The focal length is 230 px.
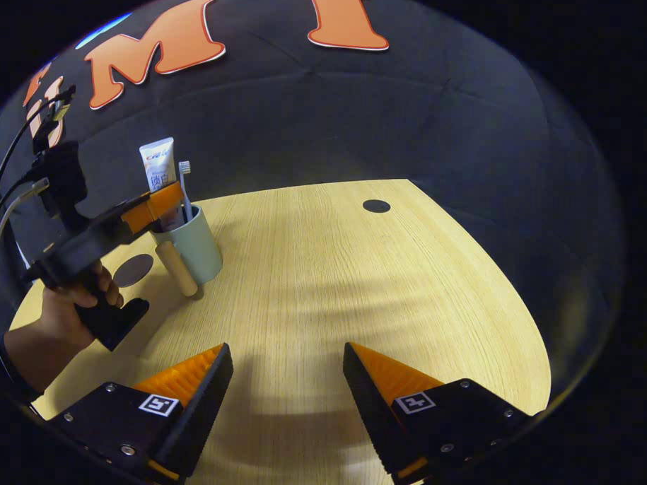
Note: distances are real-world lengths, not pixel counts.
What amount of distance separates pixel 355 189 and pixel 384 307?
0.333m

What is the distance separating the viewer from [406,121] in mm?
405

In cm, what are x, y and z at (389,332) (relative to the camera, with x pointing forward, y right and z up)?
(20.8, 7.1, -10.1)

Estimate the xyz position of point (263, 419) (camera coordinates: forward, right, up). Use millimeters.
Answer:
(129, -41, -169)

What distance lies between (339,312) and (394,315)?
2.43 inches

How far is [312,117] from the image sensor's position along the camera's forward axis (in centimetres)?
39.1

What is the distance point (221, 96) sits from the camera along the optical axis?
1.053 ft

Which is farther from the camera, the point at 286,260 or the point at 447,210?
the point at 447,210

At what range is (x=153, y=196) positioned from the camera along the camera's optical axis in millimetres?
163

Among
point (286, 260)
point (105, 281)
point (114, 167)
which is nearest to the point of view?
point (105, 281)

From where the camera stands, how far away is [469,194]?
479 mm

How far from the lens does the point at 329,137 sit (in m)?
0.432

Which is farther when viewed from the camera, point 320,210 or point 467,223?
point 467,223

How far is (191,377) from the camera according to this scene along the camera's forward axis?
0.276ft

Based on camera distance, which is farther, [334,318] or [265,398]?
[334,318]

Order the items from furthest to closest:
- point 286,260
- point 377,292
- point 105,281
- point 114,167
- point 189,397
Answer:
point 114,167
point 286,260
point 377,292
point 105,281
point 189,397

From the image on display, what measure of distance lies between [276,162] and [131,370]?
1.642 ft

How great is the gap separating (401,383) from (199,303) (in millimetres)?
249

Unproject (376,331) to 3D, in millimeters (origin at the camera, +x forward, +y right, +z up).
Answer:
(210, 57, -100)

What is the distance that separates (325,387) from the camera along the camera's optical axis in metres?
0.158

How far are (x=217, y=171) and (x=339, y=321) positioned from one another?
17.45 inches

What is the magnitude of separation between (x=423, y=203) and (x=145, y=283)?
534mm

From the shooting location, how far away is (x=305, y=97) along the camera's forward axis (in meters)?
0.356
